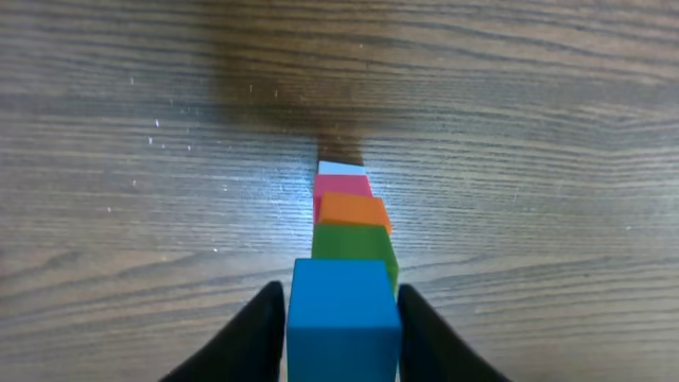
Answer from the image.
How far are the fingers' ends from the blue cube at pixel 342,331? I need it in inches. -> 1.0 inches.
